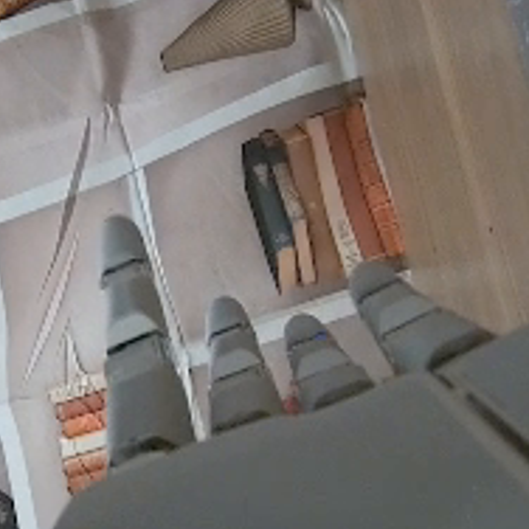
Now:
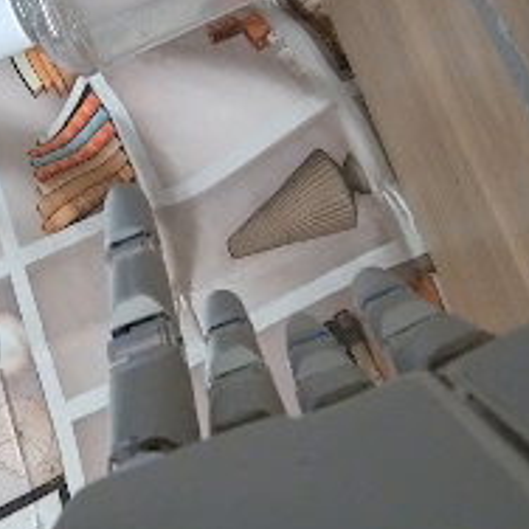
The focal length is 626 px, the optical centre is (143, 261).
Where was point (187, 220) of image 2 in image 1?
[122, 27]
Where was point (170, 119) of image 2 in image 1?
out of view
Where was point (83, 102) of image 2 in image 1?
out of view
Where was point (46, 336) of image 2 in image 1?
out of view
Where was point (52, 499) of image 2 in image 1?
out of view
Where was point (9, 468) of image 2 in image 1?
out of view
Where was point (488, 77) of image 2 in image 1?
out of view
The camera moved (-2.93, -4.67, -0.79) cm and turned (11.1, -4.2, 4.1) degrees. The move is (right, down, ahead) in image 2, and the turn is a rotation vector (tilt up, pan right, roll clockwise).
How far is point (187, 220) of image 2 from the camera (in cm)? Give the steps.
In image 1: (122, 27)
Lens distortion: small, but non-square pixels can throw off triangulation
Estimated depth: about 61.9 cm
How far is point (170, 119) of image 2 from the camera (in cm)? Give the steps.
In image 1: out of view, so can't triangulate
Estimated depth: about 65.0 cm
